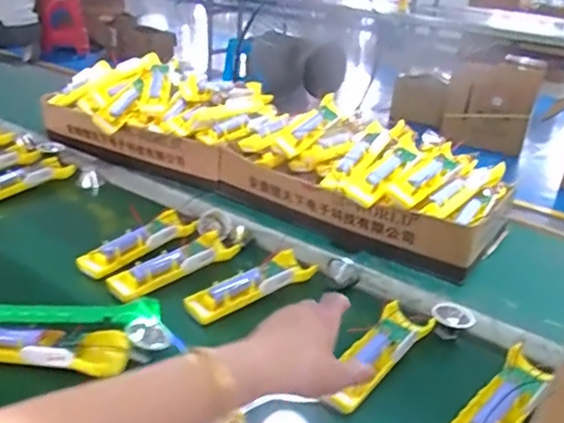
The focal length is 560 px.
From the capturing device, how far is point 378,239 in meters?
0.756

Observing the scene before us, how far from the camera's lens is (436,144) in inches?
32.53

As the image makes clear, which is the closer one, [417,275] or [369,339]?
[369,339]

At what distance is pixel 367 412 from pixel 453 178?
36.3 cm

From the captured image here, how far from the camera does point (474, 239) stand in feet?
2.298

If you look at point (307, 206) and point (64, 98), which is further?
point (64, 98)

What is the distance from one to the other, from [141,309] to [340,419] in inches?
8.75

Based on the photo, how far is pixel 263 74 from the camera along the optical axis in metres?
1.321

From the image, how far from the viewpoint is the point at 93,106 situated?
95.8 centimetres

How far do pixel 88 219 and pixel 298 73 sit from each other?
1.981 feet

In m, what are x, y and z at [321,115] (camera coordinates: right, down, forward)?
(0.060, -0.147, 0.863)

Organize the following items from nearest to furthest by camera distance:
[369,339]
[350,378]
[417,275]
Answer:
1. [350,378]
2. [369,339]
3. [417,275]

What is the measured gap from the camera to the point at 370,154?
79.3cm

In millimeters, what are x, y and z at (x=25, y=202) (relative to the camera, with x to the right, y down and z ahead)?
(-401, -14, 876)

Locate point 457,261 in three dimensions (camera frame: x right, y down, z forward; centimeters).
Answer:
(22.0, 6.3, 70.6)

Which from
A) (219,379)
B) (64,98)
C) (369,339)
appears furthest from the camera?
(64,98)

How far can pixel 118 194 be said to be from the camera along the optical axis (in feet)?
3.327

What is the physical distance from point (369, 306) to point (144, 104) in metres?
0.499

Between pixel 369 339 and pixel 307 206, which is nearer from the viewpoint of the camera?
pixel 369 339

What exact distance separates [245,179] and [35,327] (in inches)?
16.14

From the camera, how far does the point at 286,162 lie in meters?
0.852

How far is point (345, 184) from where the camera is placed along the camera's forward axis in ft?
2.501

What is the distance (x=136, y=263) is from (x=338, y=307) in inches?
12.75
